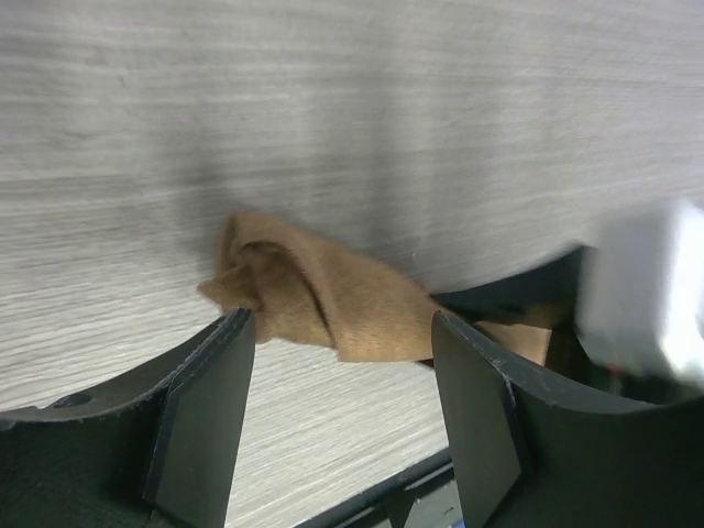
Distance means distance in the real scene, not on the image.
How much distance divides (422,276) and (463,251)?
36 mm

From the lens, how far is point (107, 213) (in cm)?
16.8

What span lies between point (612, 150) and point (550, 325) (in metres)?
0.23

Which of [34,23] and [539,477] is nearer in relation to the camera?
[539,477]

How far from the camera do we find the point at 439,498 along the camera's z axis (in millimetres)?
358

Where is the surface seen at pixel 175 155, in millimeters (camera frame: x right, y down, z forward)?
(-73, -45, 175)

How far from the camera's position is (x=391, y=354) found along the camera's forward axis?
0.21 meters

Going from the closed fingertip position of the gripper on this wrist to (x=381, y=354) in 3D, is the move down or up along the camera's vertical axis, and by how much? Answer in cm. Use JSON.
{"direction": "down", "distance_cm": 2.3}

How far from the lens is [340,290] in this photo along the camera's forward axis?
7.66 inches

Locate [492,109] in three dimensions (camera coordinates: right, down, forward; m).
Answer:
(0.085, -0.096, 0.263)

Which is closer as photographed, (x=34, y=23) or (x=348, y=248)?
(x=34, y=23)

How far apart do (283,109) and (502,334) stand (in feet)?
0.54

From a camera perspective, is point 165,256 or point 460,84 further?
point 460,84

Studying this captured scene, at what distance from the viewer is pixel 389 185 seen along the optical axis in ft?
0.78

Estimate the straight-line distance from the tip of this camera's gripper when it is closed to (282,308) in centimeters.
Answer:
4.1

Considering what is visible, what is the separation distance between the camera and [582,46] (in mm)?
291

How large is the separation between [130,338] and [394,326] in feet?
0.39

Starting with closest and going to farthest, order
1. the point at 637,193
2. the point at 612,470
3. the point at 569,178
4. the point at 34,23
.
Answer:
the point at 612,470 → the point at 34,23 → the point at 569,178 → the point at 637,193

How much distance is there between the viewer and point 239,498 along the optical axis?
247mm

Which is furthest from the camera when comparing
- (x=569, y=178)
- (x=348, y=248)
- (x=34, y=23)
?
(x=569, y=178)

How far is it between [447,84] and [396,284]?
11.7 centimetres

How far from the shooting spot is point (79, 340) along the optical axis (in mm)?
177

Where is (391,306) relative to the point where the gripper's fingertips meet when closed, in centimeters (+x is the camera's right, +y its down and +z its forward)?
(2.1, 0.1, 5.6)

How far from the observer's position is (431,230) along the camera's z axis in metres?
0.27

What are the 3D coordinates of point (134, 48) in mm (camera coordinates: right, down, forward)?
(-80, -80, 157)

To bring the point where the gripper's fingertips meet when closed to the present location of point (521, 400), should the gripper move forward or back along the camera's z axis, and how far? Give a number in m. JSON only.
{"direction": "back", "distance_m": 0.074}

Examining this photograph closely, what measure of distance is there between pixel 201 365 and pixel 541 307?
0.14 meters
